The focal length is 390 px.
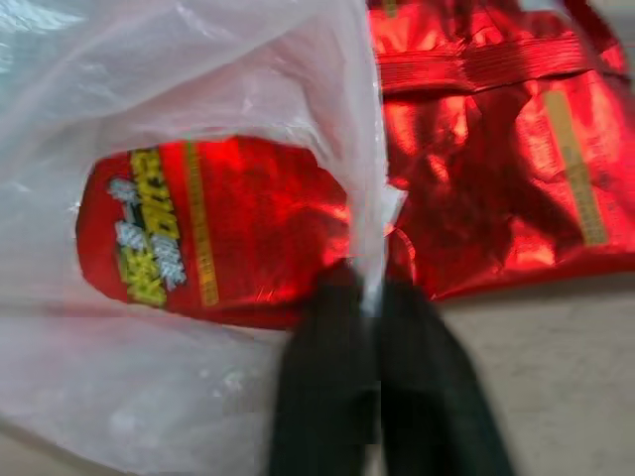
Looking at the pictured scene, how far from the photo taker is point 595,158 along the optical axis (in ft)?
0.34

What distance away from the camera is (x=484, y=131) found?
4.33 inches

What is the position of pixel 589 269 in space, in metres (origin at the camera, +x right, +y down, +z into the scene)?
(0.069, 0.007, 0.098)

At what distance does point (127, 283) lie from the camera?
106 mm

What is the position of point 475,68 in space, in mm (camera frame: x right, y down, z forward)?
(47, -52, 116)

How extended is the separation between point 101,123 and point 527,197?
0.394ft

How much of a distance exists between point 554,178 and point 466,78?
38 mm

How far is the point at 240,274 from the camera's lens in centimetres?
10.4

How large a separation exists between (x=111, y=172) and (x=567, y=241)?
12.4 cm

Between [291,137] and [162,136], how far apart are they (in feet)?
0.12

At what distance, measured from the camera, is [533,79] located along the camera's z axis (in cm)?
11.3

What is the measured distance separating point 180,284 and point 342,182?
5.1 cm

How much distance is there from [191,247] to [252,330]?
2.8cm

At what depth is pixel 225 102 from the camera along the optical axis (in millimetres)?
111

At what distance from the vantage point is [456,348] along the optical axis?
6.7 centimetres

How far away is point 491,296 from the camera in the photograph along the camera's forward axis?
9.6 cm

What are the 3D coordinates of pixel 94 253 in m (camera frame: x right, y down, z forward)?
(-0.062, 0.003, 0.108)

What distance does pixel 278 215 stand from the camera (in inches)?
4.19
